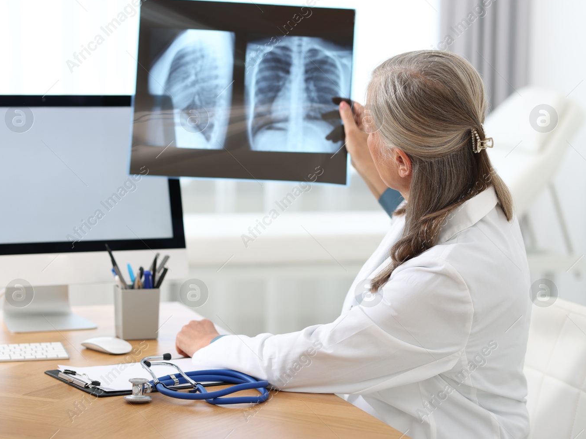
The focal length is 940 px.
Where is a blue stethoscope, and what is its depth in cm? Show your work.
Position in the image: (195, 384)
Edge pixels: (130, 379), (266, 389)
Apparent span = √((266 - 130)² + (389 - 379)²) = 136 px
Actual span ≈ 23.3 cm
Distance = focal length · actual span / apparent span = 940 · 23.3 / 136 = 161.0 cm
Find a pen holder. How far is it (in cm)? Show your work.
Position in the image: (136, 313)
Edge pixels: (136, 289), (136, 338)
Apparent span = 338 - 289 = 49 px
Actual span ≈ 10.3 cm
Distance = focal length · actual span / apparent span = 940 · 10.3 / 49 = 197.6 cm
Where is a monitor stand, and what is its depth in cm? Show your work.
Position in the image: (45, 313)
Edge pixels: (3, 313), (95, 324)
Apparent span = √((95 - 3)² + (324 - 313)²) = 93 px
Actual span ≈ 20.4 cm
Distance = focal length · actual span / apparent span = 940 · 20.4 / 93 = 206.2 cm
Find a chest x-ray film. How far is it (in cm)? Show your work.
Position in the image: (242, 90)
Edge pixels: (137, 92), (349, 88)
Apparent span = √((349 - 137)² + (92 - 88)²) = 212 px
Actual span ≈ 47.2 cm
Distance = focal length · actual span / apparent span = 940 · 47.2 / 212 = 209.3 cm
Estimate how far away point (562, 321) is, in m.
1.81
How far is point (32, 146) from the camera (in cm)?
196.2
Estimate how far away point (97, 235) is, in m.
2.01
